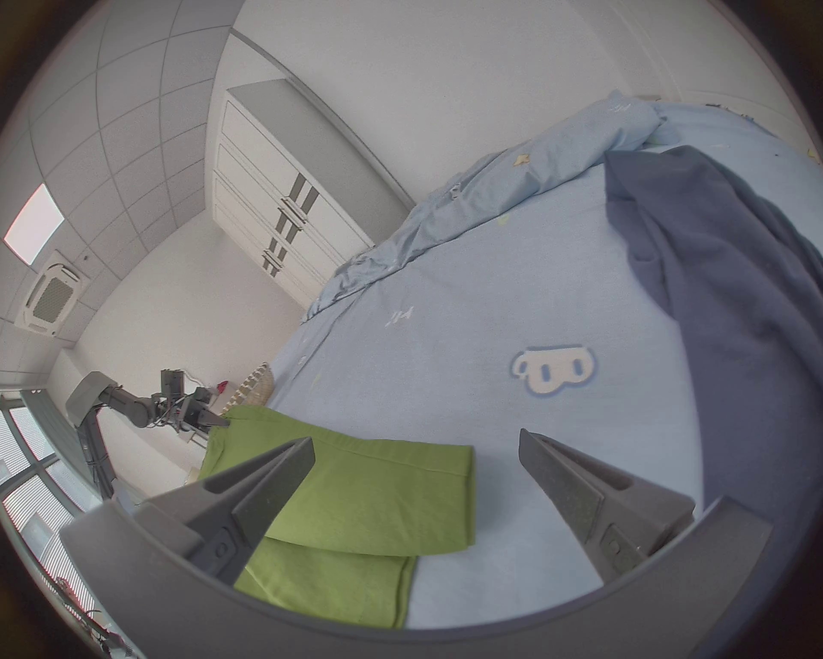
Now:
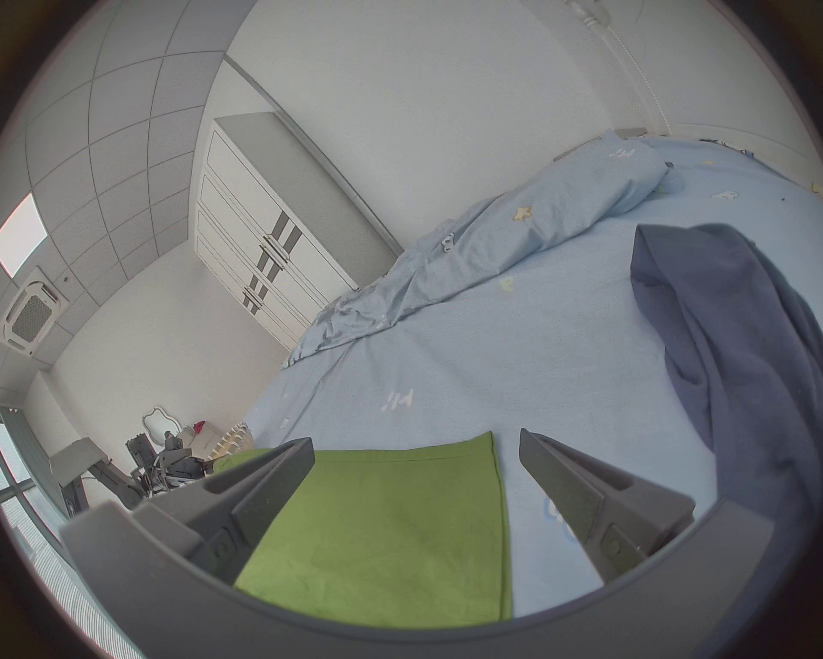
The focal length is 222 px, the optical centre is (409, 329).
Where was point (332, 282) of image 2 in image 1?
[350, 241]
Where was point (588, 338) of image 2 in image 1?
[562, 248]
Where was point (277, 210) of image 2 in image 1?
[294, 172]
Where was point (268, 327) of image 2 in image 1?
[288, 289]
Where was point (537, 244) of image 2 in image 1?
[535, 188]
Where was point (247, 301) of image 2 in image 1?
[267, 264]
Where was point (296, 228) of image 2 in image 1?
[313, 189]
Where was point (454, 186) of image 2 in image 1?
[471, 146]
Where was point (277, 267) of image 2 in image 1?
[295, 228]
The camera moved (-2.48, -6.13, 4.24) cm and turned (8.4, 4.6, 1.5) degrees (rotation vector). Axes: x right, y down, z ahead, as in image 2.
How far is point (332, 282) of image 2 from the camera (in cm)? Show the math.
In image 1: (350, 241)
Lens distortion: small
Without the rotation = (350, 241) rotated by (-8.4, -4.6, -1.5) degrees = (332, 277)
Shift in y = 277 - 282 = -5 px, too small to triangulate
Depth: about 133.9 cm
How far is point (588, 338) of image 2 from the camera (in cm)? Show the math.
In image 1: (562, 248)
Lens distortion: too large to triangulate
Depth: about 16.1 cm
